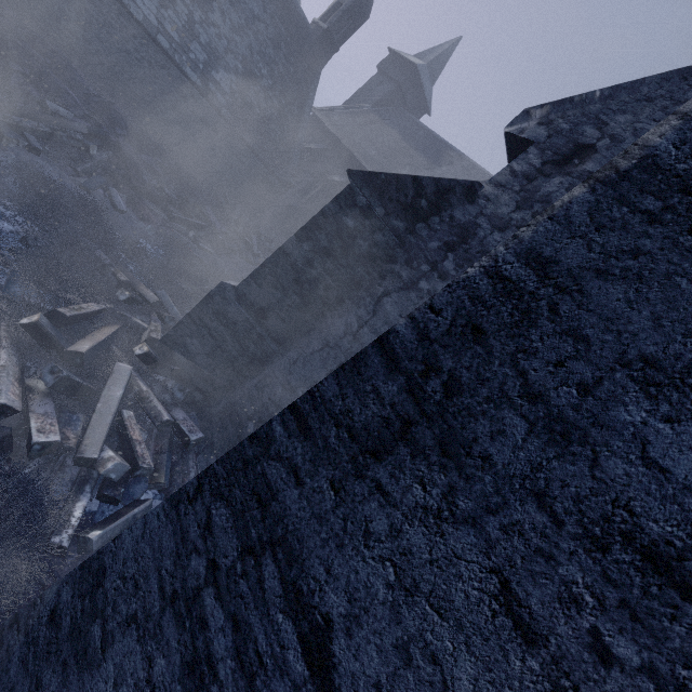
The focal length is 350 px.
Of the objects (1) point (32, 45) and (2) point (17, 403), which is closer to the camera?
(2) point (17, 403)

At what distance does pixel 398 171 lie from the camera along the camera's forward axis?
21953 mm

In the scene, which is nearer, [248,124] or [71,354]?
[71,354]

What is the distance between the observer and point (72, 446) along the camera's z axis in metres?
3.93

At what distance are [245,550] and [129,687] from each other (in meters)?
1.01

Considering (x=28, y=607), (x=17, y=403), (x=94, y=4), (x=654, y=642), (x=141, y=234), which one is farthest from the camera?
(x=94, y=4)

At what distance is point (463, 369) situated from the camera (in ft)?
5.07

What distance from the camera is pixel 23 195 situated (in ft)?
20.3

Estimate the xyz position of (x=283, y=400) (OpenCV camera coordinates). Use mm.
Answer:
(-926, 813, 5152)

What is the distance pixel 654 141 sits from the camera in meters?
1.47

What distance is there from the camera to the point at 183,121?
14773 millimetres

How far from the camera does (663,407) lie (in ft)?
3.88

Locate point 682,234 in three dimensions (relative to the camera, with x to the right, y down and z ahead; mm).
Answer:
(1280, -425, 1314)

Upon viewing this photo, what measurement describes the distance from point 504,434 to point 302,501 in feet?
3.29

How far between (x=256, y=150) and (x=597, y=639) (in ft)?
63.9

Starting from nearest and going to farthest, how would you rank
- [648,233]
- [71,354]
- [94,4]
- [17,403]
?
[648,233]
[17,403]
[71,354]
[94,4]

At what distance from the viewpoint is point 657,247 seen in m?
1.34

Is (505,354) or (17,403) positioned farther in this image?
(17,403)

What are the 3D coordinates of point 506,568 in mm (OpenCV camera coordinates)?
(578, 800, 1246)

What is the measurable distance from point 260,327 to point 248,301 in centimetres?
44

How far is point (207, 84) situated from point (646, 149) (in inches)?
696

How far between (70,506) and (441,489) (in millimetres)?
4243

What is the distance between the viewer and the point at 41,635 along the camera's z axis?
2.30 m
